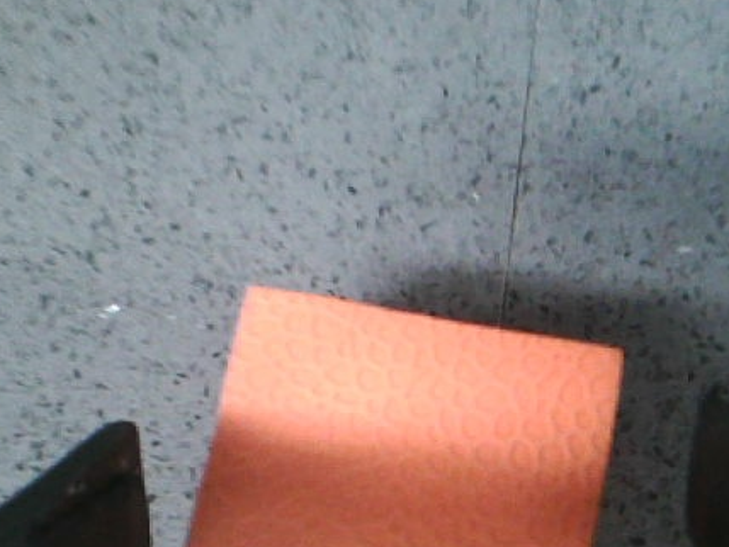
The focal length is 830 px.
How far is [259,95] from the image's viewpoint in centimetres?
21.4

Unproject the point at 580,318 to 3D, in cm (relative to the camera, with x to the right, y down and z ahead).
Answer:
(4.9, 1.0, 18.7)

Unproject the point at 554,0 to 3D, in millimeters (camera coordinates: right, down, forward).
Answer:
(48, -68, 206)

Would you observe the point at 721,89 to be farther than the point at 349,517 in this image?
Yes

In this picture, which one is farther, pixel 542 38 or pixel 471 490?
pixel 542 38

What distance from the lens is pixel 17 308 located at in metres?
0.212

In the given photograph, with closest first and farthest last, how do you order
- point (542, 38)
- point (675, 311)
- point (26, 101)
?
1. point (675, 311)
2. point (542, 38)
3. point (26, 101)

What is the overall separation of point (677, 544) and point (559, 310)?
54 millimetres

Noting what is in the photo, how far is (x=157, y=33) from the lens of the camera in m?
0.224

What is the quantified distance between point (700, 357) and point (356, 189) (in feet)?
0.288

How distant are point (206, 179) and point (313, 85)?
0.036 m

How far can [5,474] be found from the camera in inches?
7.95

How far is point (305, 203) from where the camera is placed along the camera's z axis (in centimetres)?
20.5

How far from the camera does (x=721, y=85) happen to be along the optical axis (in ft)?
0.635

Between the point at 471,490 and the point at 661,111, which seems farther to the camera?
the point at 661,111

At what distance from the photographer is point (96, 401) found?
20.2 centimetres

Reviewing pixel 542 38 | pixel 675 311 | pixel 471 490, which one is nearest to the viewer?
pixel 471 490

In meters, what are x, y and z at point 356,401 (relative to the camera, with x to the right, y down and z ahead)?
(-0.001, 0.020, 0.130)

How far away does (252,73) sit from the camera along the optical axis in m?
0.216

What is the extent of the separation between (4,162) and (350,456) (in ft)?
0.469

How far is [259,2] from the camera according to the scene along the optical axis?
0.220 m

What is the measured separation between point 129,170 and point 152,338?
44 mm
